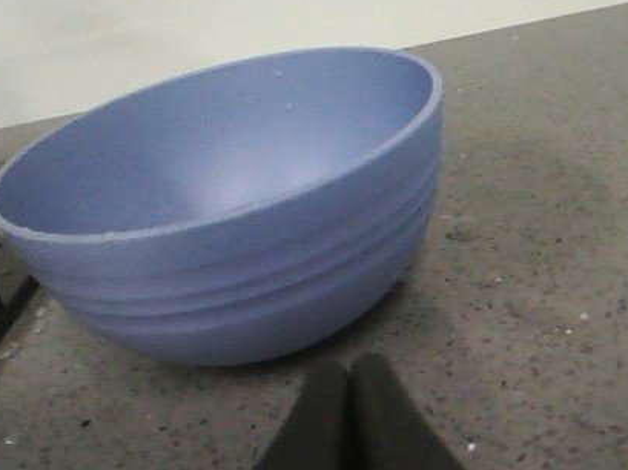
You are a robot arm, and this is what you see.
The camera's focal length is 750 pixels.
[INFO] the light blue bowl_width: 12.0 cm.
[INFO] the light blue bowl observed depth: 32.2 cm.
